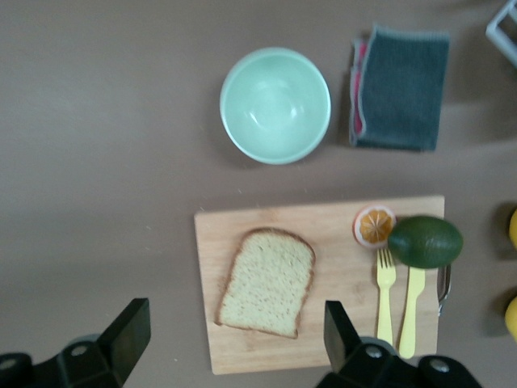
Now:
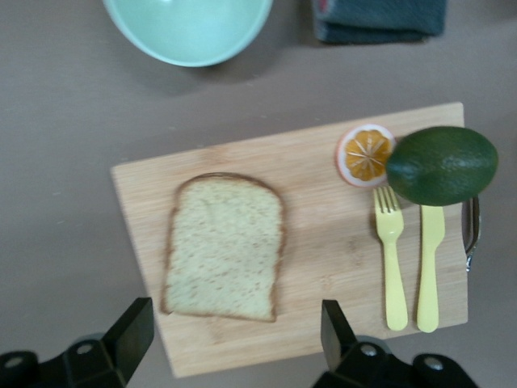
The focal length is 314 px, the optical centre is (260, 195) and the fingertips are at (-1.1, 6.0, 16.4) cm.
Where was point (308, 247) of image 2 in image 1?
[326, 286]
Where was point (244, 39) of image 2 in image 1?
[305, 150]
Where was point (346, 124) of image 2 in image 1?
[363, 202]
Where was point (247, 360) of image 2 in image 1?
[270, 366]
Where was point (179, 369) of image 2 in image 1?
[217, 368]
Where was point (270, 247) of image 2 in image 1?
[301, 284]
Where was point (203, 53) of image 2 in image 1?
[273, 152]
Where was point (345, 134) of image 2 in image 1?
[362, 210]
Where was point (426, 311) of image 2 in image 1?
[406, 342]
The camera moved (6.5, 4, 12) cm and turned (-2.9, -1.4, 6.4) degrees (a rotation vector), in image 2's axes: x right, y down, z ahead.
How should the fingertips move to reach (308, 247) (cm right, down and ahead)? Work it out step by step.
In image 1: (326, 286)
Lens distortion: small
With the camera's turn undone = (326, 286) rotated by (2.9, 1.4, -6.4) degrees = (342, 261)
Disparity in x = 342 − 308 = 34 px
Pixels from centre = 342 − 260 = 82 px
Depth = (focal length × move right − pixels from centre × move ahead) / disparity = (314 × 6.5 − 82 × 12) / 34 = (2041 − 984) / 34 = 1057 / 34 = 31.1 cm
Right of the camera = (x − centre x) × depth / focal length = (308 − 260) × 31.1 / 314 = 4.8 cm
Down from the camera = (y − centre y) × depth / focal length = (247 − 195) × 31.1 / 314 = 5.2 cm
From the fingertips = (right, down, depth) − fingertips = (4.8, 5.2, 31.1) − (-1.1, 6.0, 16.4) = (5.9, -0.8, 14.7) cm
Between the fingers? no
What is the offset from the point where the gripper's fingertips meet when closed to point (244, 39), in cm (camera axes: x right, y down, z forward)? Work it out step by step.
In image 1: (305, 150)
Lens distortion: small
With the camera's turn undone = (305, 150) rotated by (2.9, 1.4, -6.4) degrees = (307, 128)
Disparity in y = 128 − 39 = 89 px
Pixels from centre = 128 − 195 = -67 px
Depth = (focal length × move down − pixels from centre × move ahead) / disparity = (314 × 4 − (-67) × 12) / 89 = (1256 − (-804)) / 89 = 2060 / 89 = 23.1 cm
Right of the camera = (x − centre x) × depth / focal length = (244 − 260) × 23.1 / 314 = -1.2 cm
Down from the camera = (y − centre y) × depth / focal length = (39 − 195) × 23.1 / 314 = -11.5 cm
From the fingertips = (right, down, depth) − fingertips = (-1.2, -11.5, 23.1) − (-1.1, 6.0, 16.4) = (-0.1, -17.5, 6.7) cm
Between the fingers? no
